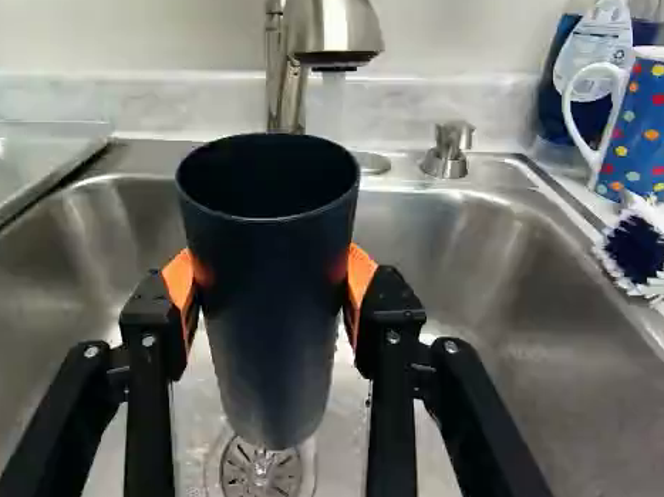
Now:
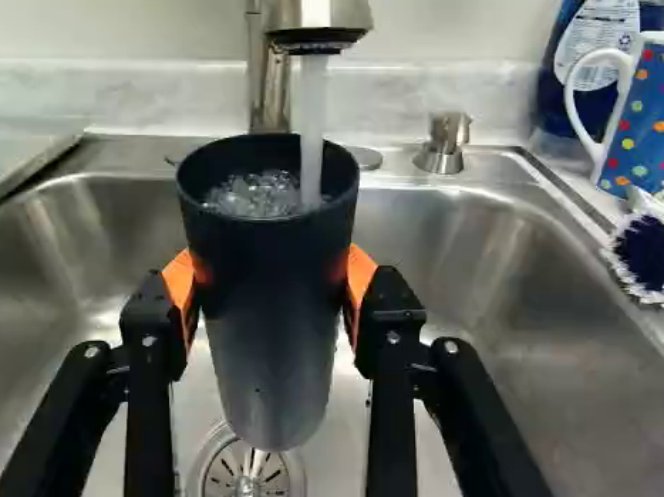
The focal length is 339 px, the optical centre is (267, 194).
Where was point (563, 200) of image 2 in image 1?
[561, 204]
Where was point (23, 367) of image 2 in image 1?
[53, 353]
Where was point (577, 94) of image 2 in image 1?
[575, 105]
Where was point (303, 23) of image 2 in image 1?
[325, 47]
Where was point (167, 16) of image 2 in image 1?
[189, 30]
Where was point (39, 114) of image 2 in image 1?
[67, 119]
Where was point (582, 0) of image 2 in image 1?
[578, 17]
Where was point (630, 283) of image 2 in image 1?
[618, 277]
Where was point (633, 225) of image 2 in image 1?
[621, 224]
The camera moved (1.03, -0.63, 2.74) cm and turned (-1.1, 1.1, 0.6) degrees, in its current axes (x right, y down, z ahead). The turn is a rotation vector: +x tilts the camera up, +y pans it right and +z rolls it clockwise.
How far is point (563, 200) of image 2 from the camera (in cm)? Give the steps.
Same point in image 1: (561, 204)
Lens distortion: small
Corrected for the turn = (561, 204) rotated by (1.1, -1.1, -0.6) degrees = (550, 194)
Disparity in x = 550 - 563 = -13 px
Pixels from centre = 550 - 267 = 283 px
Depth = (focal length · move right - pixels from centre · move ahead) / disparity = (339 · 1.03 - 283 · 2.74) / (-13) = (349.17 - 775.42) / (-13) = -426.25 / (-13) = 32.8 cm
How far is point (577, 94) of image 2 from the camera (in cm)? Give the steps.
Same point in image 1: (575, 105)
Lens distortion: small
Corrected for the turn = (575, 105) rotated by (1.1, -1.1, -0.6) degrees = (564, 96)
Disparity in x = 564 - 577 = -13 px
Pixels from centre = 564 - 267 = 297 px
Depth = (focal length · move right - pixels from centre · move ahead) / disparity = (339 · 1.03 - 297 · 2.74) / (-13) = (349.17 - 813.78) / (-13) = -464.61 / (-13) = 35.7 cm
